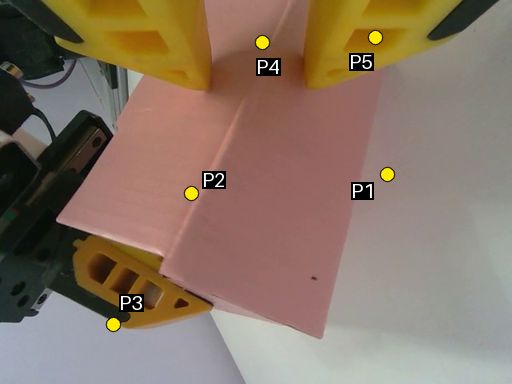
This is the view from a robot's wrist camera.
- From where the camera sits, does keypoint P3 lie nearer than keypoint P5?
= no
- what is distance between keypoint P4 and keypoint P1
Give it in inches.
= 3.4
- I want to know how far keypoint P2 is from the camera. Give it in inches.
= 2.8
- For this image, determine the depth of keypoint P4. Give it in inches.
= 3.5
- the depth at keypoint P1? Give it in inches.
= 5.6
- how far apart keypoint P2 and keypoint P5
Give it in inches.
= 2.2
